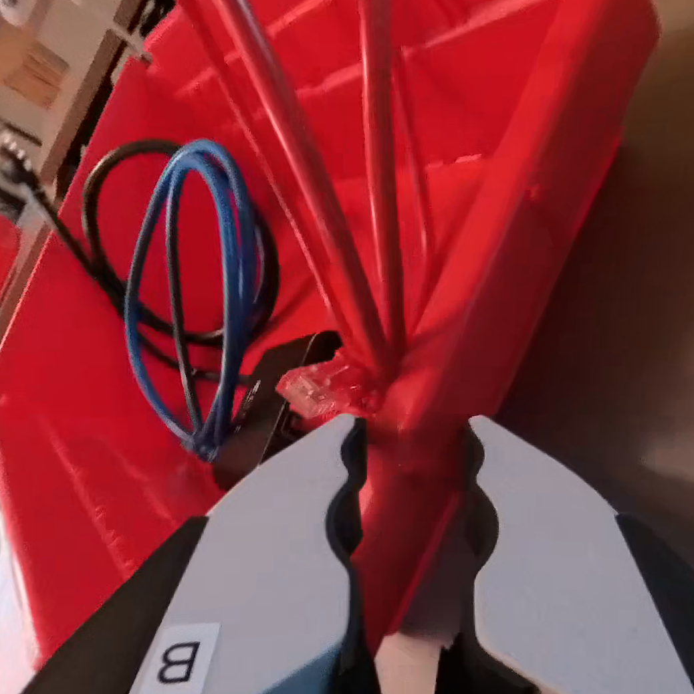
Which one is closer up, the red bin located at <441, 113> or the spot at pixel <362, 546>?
spot at pixel <362, 546>
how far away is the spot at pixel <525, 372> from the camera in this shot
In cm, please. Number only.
17.5
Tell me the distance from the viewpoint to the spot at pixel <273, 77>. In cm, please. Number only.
12.2
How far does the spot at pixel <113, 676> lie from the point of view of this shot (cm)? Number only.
6.4
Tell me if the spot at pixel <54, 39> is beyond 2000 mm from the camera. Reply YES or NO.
YES
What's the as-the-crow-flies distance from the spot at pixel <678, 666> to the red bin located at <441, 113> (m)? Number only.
0.210
